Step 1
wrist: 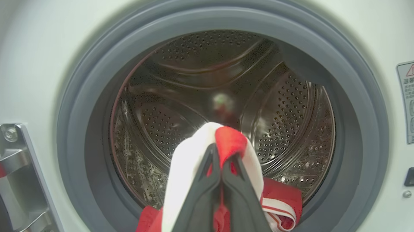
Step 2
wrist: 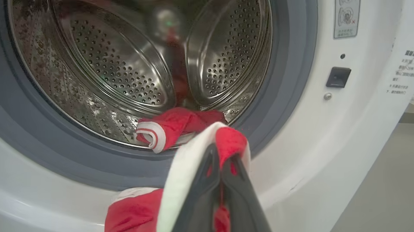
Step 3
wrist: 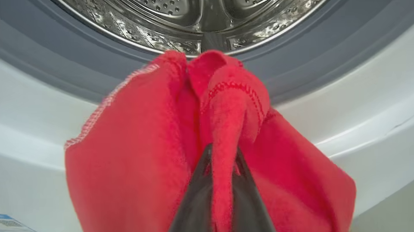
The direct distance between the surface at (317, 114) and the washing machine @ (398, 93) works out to 6.0 centimetres.
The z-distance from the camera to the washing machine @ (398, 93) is 14.7 centimetres.
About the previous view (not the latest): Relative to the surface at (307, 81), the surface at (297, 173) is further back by 5.1 centimetres.
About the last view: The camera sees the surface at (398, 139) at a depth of 16.8 centimetres.
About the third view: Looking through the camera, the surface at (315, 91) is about 14.8 centimetres away.
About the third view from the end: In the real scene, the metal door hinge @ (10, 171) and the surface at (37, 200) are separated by 4.0 centimetres, point to point.
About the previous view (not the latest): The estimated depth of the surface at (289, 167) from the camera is 25.4 centimetres.
